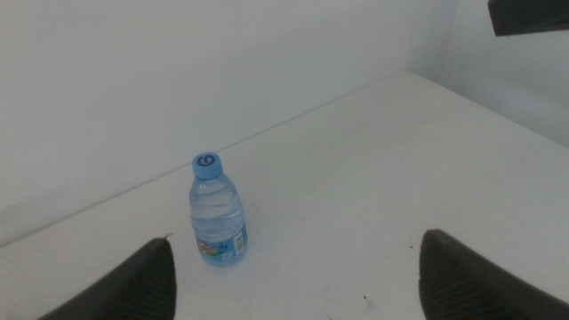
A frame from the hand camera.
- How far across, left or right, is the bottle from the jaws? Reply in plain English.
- For the bottle: 8.2 cm left.
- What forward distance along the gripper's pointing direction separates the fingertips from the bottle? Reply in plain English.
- It's 31.5 cm.
